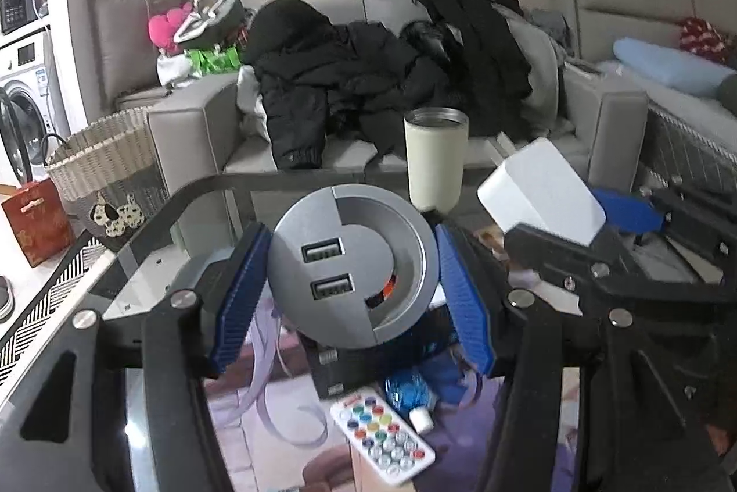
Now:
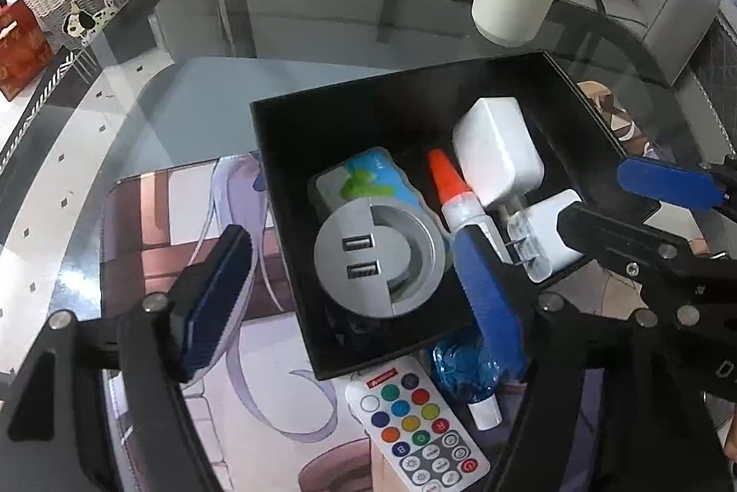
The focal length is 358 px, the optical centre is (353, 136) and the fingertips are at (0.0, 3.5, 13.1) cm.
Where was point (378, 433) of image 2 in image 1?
[352, 433]
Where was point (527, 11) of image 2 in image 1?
[441, 192]
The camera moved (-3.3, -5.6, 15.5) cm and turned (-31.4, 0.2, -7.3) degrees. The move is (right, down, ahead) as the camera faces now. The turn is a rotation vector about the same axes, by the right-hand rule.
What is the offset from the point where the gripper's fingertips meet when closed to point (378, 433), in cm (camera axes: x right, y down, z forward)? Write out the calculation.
In image 1: (352, 433)
Lens distortion: too large to triangulate
Depth ≈ 12.6 cm
Right of the camera ≈ 1.2 cm
Down from the camera ≈ 14.1 cm
Offset = (right, down, depth) - fingertips = (1.2, 14.1, 12.6) - (0.0, 3.5, 13.1) = (1.2, 10.6, -0.5) cm
Between the fingers? no
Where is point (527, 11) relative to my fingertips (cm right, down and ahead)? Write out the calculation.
In image 1: (441, 192)
Lens distortion: too large to triangulate
Depth ≈ 27.9 cm
Right of the camera ≈ 15.5 cm
Down from the camera ≈ -11.2 cm
Offset = (right, down, depth) - fingertips = (15.5, -11.2, 27.9) - (0.0, 3.5, 13.1) = (15.5, -14.7, 14.8) cm
Between the fingers? no
